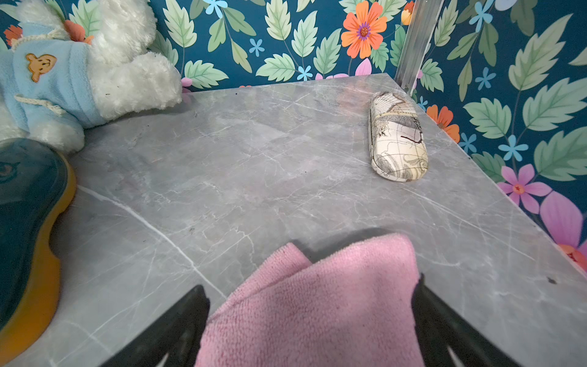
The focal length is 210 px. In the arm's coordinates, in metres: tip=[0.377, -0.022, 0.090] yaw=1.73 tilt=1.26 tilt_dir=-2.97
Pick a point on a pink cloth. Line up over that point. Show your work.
Pink cloth: at (327, 312)
Going straight down, the gripper lands at: (305, 322)
Gap right in the image: about 0.014 m
Gap up in the image: about 0.005 m
Image right, in the arm's axes = (cos(yaw), sin(yaw)) = (cos(1.73), sin(1.73)) = (-0.159, 0.987)
Image up, in the arm's axes = (-sin(yaw), cos(yaw)) = (-0.987, -0.159)
Move = gap right * image right + gap up * image up = 0.014 * (-0.159, 0.987) + 0.005 * (-0.987, -0.159) = (-0.007, 0.013) m
Goal = tip + move = (0.377, -0.022) + (-0.007, 0.013) = (0.370, -0.009) m
Length of the move = sqrt((-0.007)^2 + 0.013^2) = 0.015 m
Lined up to begin with (within 0.02 m)? 0.015 < 0.02, so yes
